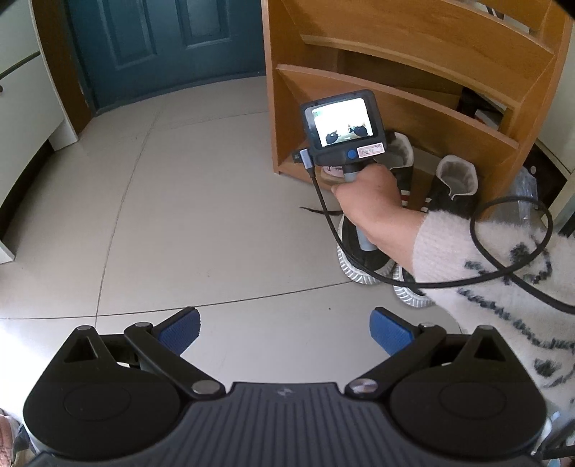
1. How far away from the viewer does the blue door at (161, 43) sit? Reply in plain English.
I'd estimate 79.4 cm.
2. Find the distance between the blue door at (161, 43) and the rack at (395, 96). Reply in plain English.
roughly 105.9 cm
3. Please report the distance between the lens and the spot at pixel (288, 139). Reply in plain English.
Depth: 50.2 cm.
4. Between the spot at pixel (459, 201) and the spot at pixel (248, 276), what's the distance? Reply in plain English.
I get 34.3 cm.
